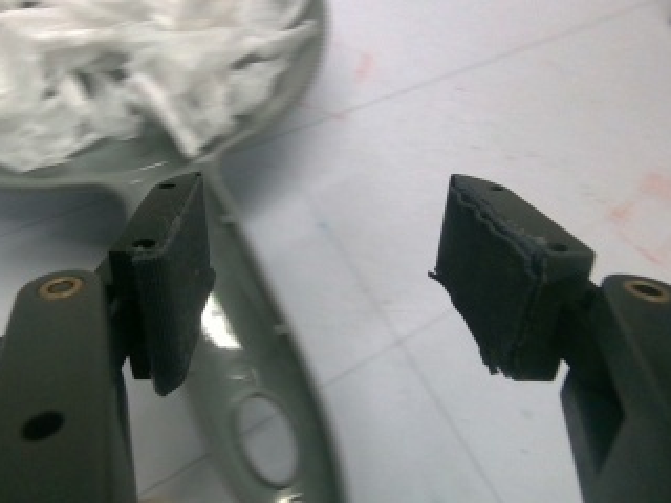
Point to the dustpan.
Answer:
(263, 346)

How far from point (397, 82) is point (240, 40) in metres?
0.073

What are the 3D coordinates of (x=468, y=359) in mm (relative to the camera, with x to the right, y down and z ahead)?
(44, 36, 156)

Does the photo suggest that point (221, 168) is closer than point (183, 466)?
No

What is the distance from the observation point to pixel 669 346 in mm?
67

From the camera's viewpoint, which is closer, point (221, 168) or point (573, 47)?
point (221, 168)

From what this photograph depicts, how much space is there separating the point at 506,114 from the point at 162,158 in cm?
15.0

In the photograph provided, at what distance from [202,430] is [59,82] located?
12.9 centimetres

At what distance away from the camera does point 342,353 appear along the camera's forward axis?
147mm

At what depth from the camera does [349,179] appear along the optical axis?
0.176 m

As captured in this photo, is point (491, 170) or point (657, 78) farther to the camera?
point (657, 78)

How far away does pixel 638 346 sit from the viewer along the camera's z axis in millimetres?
66

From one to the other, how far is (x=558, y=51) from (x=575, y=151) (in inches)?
2.49

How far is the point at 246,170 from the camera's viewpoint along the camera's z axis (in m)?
0.167

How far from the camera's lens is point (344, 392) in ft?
0.464

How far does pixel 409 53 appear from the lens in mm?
214

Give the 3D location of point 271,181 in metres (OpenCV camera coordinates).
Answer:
(-0.024, -0.026, 0.168)

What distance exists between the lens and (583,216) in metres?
0.194
